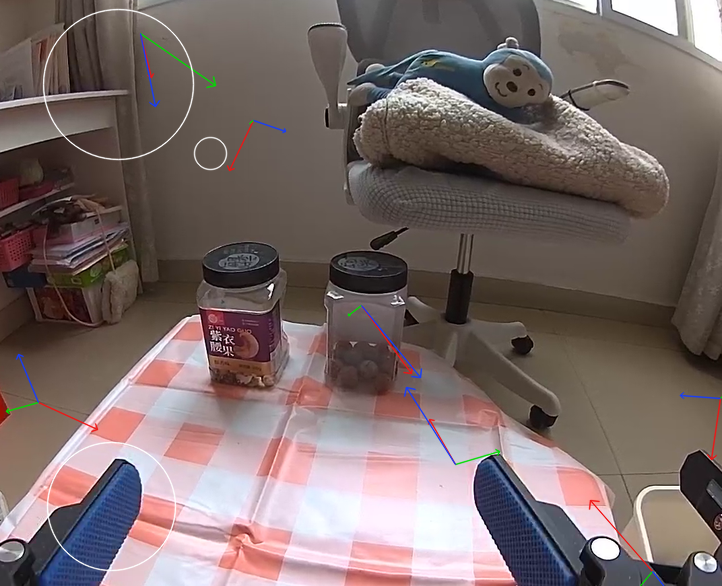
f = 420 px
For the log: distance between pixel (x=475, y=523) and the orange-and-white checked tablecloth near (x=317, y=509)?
approx. 15.6 centimeters
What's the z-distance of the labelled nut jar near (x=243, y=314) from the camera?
approx. 47.3 centimeters
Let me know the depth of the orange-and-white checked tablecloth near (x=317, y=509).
approx. 35.8 centimeters
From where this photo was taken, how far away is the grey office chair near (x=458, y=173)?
approx. 58.8 centimeters
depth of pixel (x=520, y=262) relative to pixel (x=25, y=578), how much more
approx. 133.5 centimeters
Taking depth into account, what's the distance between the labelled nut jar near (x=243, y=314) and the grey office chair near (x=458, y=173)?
approx. 36.8 centimeters
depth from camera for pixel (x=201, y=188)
approx. 133.0 centimeters
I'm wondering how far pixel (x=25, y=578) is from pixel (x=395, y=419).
approx. 46.1 centimeters
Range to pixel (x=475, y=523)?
approx. 34.7 centimeters
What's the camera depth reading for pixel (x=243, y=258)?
approx. 48.6 centimeters
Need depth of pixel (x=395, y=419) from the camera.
approx. 48.2 centimeters
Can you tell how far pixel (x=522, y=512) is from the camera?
approx. 8.1 centimeters
